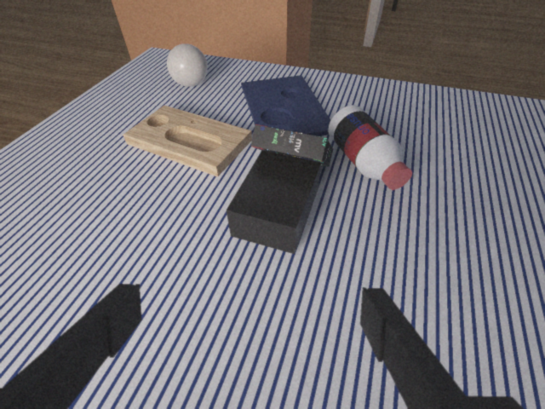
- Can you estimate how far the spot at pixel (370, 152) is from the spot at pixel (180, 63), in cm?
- around 34.3 cm
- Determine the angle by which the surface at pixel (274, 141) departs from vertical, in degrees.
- around 43°
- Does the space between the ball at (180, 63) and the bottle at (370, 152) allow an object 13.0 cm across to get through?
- yes
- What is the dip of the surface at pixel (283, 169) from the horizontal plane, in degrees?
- around 0°
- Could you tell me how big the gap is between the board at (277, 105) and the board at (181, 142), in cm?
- around 1.1 cm
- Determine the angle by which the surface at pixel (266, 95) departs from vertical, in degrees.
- around 90°
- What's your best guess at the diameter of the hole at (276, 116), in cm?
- around 4.8 cm
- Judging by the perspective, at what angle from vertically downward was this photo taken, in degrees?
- around 43°
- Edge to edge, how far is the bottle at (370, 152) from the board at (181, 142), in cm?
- around 10.5 cm
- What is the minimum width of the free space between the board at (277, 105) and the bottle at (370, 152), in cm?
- around 1.7 cm
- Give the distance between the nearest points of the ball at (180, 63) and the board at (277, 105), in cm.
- around 6.0 cm
